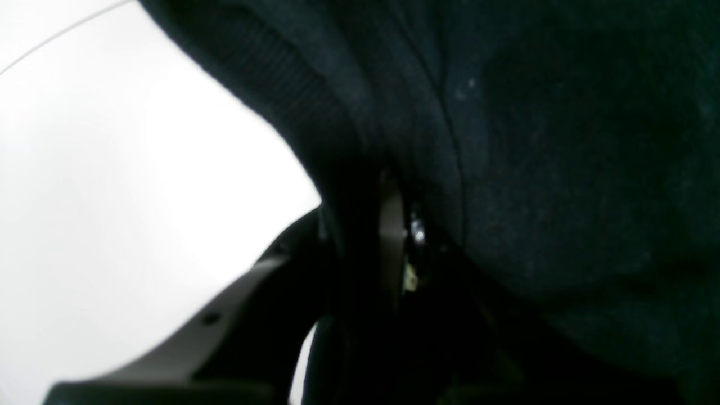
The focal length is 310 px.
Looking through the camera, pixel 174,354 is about 5 cm away.
